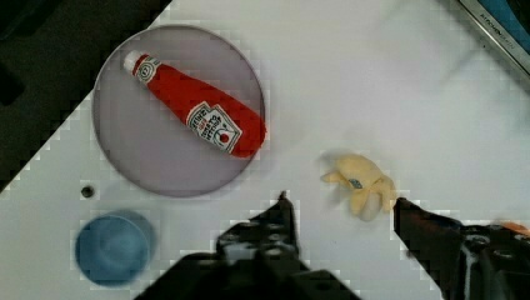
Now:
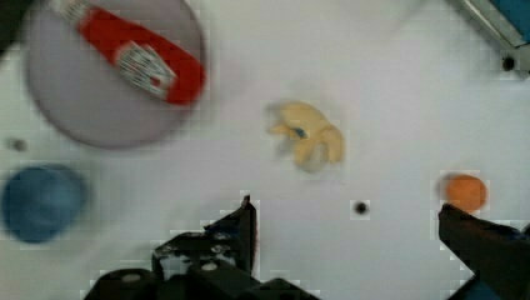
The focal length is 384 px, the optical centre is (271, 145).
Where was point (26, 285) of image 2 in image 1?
out of view
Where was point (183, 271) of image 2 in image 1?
on the gripper
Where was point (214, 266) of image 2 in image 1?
on the gripper
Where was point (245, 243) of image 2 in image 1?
on the gripper
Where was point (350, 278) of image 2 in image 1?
hidden
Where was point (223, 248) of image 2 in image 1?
on the gripper
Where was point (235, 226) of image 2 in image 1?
on the gripper
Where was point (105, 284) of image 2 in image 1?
on the gripper
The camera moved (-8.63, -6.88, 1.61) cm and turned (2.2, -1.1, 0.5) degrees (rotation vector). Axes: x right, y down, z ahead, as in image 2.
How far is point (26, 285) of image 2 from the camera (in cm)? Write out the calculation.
In image 1: out of view, so can't triangulate
Depth ≈ 54.0 cm
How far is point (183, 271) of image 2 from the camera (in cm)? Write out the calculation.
In image 1: it moves with the camera, so can't triangulate
Depth ≈ 10.5 cm
